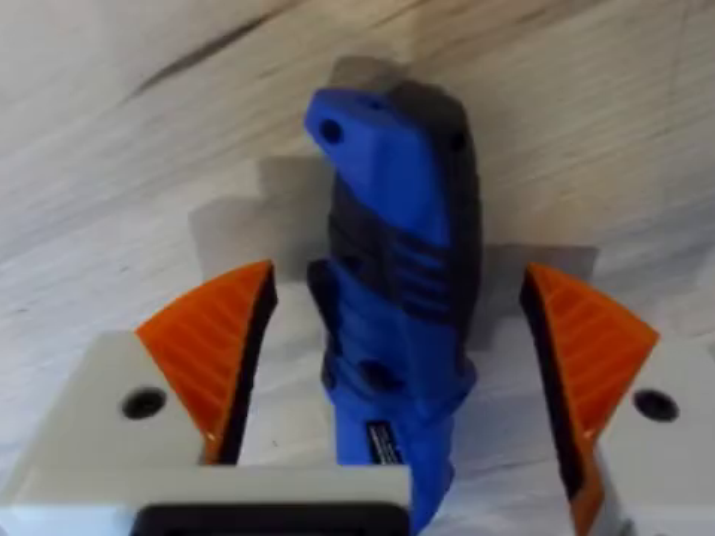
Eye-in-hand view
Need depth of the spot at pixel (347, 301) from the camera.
It's 19.7 cm away.
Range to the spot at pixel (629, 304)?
Roughly 20.7 cm from the viewpoint.
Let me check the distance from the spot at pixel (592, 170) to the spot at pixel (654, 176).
It's about 2.1 cm.
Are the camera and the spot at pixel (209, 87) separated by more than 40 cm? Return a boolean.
false
